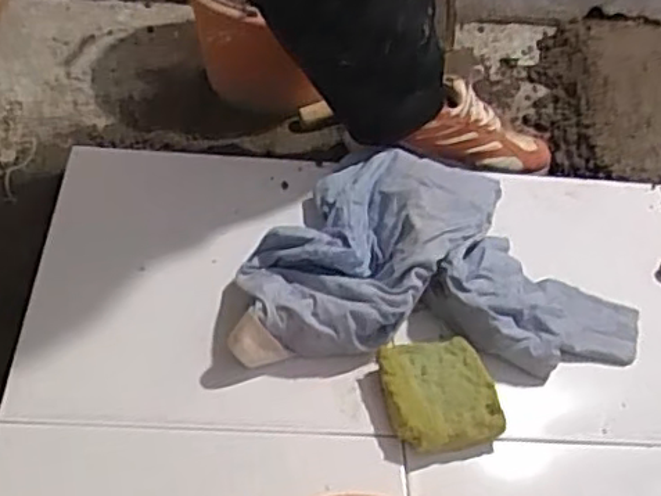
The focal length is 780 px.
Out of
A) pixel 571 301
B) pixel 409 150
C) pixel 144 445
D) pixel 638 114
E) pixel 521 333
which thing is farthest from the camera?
pixel 638 114

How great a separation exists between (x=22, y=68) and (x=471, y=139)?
709 mm

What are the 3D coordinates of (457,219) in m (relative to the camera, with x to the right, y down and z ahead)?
(0.147, -0.033, 0.900)

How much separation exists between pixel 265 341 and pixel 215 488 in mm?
151

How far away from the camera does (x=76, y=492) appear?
71.9 centimetres

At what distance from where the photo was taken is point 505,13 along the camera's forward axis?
1.427m

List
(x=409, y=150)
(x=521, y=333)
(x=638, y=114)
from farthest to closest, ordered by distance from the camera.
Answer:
(x=638, y=114) > (x=409, y=150) > (x=521, y=333)

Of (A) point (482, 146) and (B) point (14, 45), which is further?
(B) point (14, 45)

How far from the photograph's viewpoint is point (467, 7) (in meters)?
1.397

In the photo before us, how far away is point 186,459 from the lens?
2.494 ft

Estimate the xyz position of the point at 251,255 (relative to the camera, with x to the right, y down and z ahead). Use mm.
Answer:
(-91, 9, 890)

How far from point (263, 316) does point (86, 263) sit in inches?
9.69

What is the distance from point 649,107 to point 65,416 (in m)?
0.979

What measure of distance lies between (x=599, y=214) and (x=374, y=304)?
421 mm

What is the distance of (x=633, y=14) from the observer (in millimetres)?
1403

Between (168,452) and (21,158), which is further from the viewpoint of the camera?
(21,158)

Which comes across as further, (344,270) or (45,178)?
(45,178)

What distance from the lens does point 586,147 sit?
116.5 cm

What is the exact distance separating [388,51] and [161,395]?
46.3 cm

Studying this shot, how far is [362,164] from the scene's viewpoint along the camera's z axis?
1.007 metres

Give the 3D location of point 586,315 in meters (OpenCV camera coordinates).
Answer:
(0.302, 0.079, 0.926)

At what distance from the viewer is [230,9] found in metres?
1.048

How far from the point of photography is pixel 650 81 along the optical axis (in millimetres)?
1284
